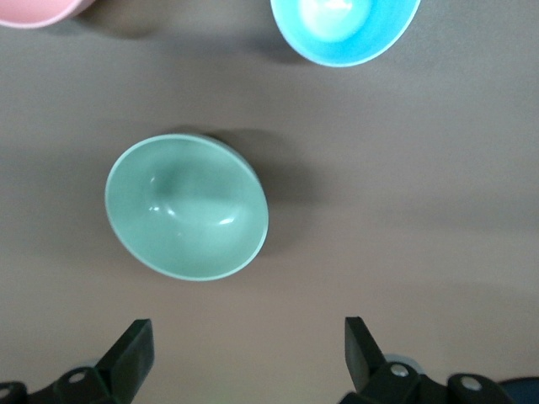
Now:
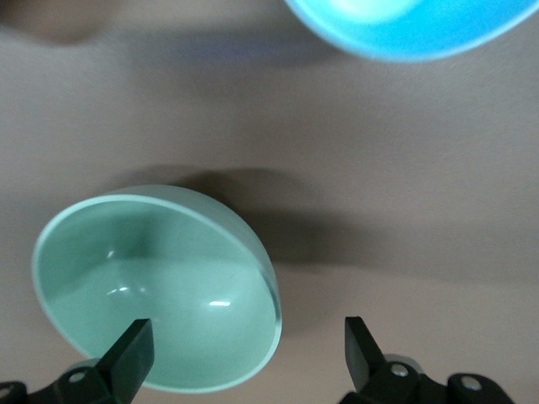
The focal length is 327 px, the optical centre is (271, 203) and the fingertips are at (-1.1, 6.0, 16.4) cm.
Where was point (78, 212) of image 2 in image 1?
[138, 149]
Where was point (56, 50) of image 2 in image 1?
[125, 42]
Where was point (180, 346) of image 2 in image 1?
[198, 250]
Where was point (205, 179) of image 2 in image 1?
[220, 135]
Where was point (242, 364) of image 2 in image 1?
[239, 257]
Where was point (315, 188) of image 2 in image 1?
[292, 145]
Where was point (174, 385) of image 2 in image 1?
[192, 275]
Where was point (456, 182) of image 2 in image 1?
[380, 143]
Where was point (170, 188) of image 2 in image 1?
[199, 134]
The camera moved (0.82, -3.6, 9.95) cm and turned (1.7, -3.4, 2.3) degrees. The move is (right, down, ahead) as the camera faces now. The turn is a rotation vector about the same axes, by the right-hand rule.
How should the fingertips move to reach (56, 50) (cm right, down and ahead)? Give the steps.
Match in image 1: (125, 42)
Lens distortion: small
With the camera's turn undone = (125, 42) rotated by (-1.7, 3.4, -2.3) degrees = (144, 63)
Disparity in x = 144 − 56 = 88 px
Pixels from centre = 144 − 271 = -127 px
Depth = (focal length × move right − pixels from centre × move ahead) ÷ disparity = (327 × 0.82 − (-127) × 9.95) ÷ 88 = (268.14 − (-1263.65)) ÷ 88 = 1531.79 ÷ 88 = 17.4 cm
Right of the camera ≈ -11.6 cm
Down from the camera ≈ -8.2 cm
Offset = (right, down, depth) − fingertips = (-11.6, -8.2, 17.4) − (-1.1, 6.0, 16.4) = (-10.5, -14.2, 1.0) cm
Would the fingertips close on that exact spot? no
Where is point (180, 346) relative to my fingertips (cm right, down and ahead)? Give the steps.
Match in image 1: (198, 250)
Lens distortion: small
With the camera's turn undone = (198, 250) rotated by (-1.7, 3.4, -2.3) degrees = (220, 262)
Disparity in y = 262 − 346 = -84 px
Pixels from centre = 262 − 203 = 59 px
Depth = (focal length × move down − pixels from centre × move ahead) ÷ disparity = (327 × (-3.6) − 59 × 9.95) ÷ (-84) = (-1177.2 − 587.05) ÷ (-84) = -1764.25 ÷ (-84) = 21.0 cm
Right of the camera = (x − centre x) × depth ÷ focal length = (180 − 271) × 21.0 ÷ 327 = -5.8 cm
Down from the camera = (y − centre y) × depth ÷ focal length = (346 − 203) × 21.0 ÷ 327 = 9.2 cm
Offset = (right, down, depth) − fingertips = (-5.8, 9.2, 21.0) − (-1.1, 6.0, 16.4) = (-4.7, 3.2, 4.6) cm
Would the fingertips close on that exact spot? no
